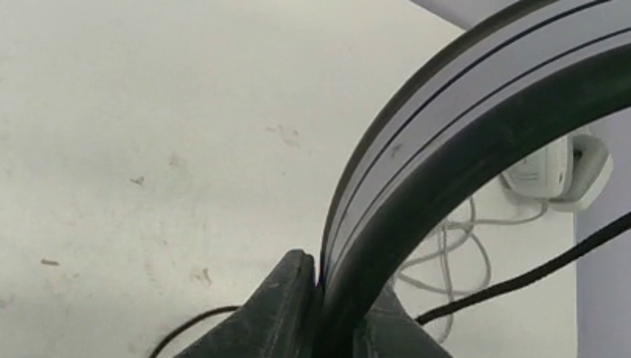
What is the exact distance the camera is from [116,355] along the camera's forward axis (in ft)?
1.688

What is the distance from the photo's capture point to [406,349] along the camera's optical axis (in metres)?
0.089

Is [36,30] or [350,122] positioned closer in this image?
[36,30]

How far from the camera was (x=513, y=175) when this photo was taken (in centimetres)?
82.2

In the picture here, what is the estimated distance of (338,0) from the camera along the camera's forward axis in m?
0.716

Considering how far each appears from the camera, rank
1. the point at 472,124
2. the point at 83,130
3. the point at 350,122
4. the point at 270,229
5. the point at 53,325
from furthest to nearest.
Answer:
1. the point at 350,122
2. the point at 270,229
3. the point at 83,130
4. the point at 53,325
5. the point at 472,124

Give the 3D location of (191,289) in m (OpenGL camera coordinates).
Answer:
(-0.101, -0.091, -0.561)

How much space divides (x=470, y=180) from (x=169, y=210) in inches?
19.33

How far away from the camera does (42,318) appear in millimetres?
487

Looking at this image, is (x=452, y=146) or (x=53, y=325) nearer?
(x=452, y=146)

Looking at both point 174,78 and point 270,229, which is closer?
point 174,78

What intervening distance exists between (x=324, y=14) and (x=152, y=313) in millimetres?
347

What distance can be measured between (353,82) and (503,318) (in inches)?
13.65

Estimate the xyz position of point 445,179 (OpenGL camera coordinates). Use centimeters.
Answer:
(1.8, 0.0, -9.0)

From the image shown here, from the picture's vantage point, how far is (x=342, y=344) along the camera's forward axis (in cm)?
10.0

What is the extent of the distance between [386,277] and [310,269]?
0.032 m

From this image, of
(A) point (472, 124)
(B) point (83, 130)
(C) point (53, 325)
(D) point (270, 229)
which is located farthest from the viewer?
(D) point (270, 229)

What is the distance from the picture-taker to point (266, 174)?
626 millimetres

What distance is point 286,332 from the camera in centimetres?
9.6

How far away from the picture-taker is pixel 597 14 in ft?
0.316

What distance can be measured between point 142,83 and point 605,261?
0.723 meters

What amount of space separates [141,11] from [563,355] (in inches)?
26.84

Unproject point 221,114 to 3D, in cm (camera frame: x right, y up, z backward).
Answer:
(-8.2, 5.6, -60.5)
